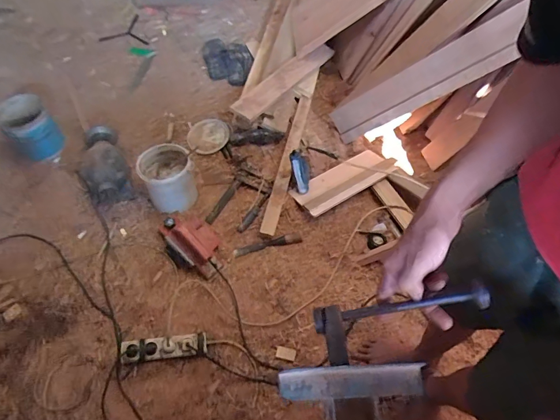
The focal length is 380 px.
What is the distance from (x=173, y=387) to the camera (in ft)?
3.823

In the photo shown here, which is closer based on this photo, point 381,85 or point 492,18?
point 492,18

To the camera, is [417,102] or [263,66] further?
[263,66]

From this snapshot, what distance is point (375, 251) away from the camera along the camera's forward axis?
1.352 m

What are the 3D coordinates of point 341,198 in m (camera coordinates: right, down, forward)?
(0.239, -0.044, 1.502)

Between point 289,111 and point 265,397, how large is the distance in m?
1.270

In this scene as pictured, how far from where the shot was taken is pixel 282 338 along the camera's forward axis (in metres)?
1.264

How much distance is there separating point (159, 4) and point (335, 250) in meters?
2.049

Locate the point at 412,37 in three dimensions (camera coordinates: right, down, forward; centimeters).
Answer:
(54.6, -71.2, 158.8)

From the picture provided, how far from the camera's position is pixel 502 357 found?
69.0 centimetres

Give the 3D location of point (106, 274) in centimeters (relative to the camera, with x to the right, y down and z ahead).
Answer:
(-62.7, 23.5, 139.5)

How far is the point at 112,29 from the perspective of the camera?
231.7cm

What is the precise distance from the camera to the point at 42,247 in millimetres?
1464

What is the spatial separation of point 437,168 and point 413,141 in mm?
191

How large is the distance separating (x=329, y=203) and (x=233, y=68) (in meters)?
1.069

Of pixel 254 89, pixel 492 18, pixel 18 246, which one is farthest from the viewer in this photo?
pixel 254 89

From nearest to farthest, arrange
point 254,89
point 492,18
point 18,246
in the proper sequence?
point 492,18, point 18,246, point 254,89

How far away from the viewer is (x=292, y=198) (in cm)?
154.5

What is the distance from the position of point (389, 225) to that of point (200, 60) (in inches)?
57.72

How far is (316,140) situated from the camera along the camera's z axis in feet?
5.913

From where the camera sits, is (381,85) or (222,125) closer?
(381,85)

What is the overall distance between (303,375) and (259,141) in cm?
147.6

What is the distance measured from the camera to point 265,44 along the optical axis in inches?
83.68
